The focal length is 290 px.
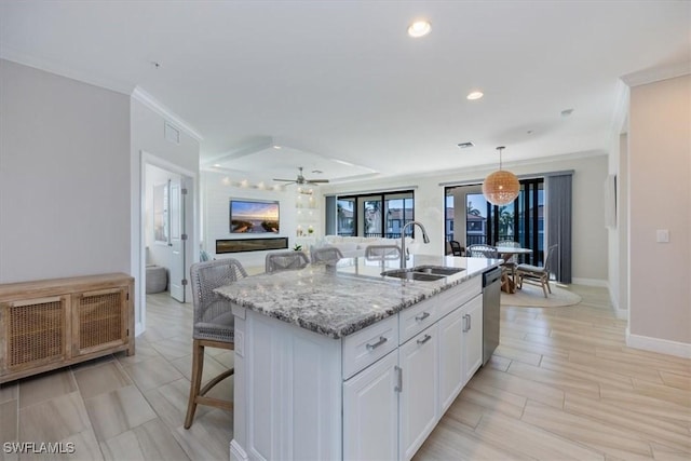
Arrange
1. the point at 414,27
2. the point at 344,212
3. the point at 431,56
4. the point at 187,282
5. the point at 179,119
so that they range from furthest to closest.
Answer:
the point at 344,212, the point at 187,282, the point at 179,119, the point at 431,56, the point at 414,27

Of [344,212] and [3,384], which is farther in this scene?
[344,212]

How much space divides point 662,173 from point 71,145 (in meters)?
5.56

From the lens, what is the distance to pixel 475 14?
1984 millimetres

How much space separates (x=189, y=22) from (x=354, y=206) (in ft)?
27.5

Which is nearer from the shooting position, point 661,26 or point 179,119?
point 661,26

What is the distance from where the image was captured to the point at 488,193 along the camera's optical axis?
15.9 ft

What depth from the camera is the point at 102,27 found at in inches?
83.8

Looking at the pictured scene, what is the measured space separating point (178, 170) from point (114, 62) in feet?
5.60

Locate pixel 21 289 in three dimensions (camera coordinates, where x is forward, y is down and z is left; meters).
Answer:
(2.24, 0.45, 2.48)

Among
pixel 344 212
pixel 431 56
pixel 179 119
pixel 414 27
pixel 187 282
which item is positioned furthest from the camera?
pixel 344 212

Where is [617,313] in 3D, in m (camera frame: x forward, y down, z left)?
(3.89, 1.10, -3.59)

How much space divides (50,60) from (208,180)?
502 centimetres

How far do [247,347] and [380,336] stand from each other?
0.66 m

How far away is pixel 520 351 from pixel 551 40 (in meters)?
2.72

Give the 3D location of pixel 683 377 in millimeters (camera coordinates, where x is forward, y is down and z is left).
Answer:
(2365, 1183, -2726)

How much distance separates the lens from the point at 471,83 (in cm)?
298

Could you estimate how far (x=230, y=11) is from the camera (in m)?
1.96

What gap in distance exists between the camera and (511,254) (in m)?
5.14

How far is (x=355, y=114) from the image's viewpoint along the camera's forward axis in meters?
3.83

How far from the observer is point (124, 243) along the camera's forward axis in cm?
310

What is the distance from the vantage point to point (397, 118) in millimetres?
3941

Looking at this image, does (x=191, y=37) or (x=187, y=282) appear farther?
(x=187, y=282)
